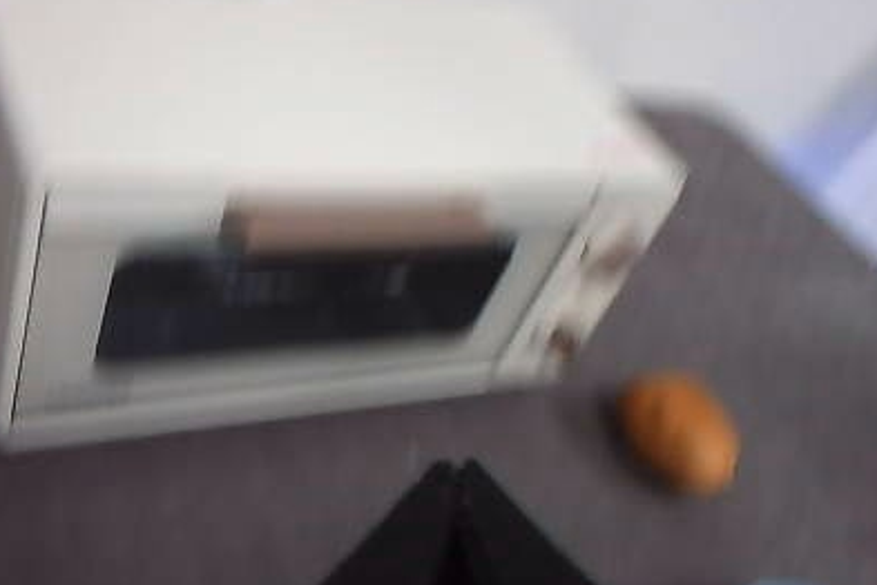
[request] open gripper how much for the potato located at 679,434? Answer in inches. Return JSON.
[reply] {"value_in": 2.6}
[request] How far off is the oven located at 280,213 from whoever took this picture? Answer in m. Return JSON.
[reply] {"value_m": 0.452}
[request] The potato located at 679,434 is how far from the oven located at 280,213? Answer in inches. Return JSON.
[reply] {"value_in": 13.2}
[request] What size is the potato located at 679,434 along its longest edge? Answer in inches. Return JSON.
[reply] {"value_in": 3.7}
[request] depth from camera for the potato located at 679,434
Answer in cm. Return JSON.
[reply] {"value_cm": 66.6}
